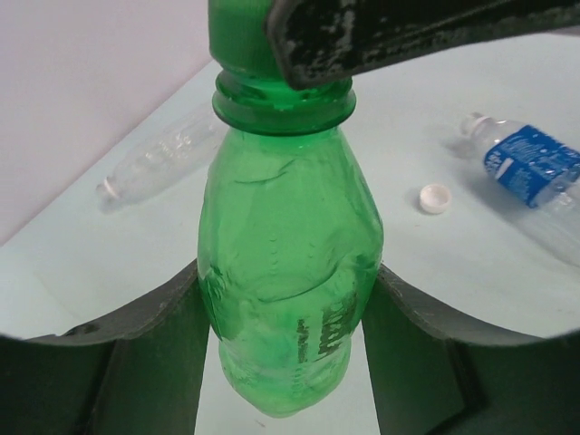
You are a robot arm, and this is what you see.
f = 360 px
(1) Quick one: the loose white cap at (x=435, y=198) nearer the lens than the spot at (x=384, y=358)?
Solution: no
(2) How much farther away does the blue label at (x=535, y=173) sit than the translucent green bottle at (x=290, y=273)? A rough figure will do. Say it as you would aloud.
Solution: twenty-three centimetres
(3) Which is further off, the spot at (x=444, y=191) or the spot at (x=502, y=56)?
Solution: the spot at (x=502, y=56)
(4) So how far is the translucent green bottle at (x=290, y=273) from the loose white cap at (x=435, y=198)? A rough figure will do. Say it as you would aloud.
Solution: thirty-three centimetres
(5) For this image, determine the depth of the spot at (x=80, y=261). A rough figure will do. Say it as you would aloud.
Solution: forty-six centimetres
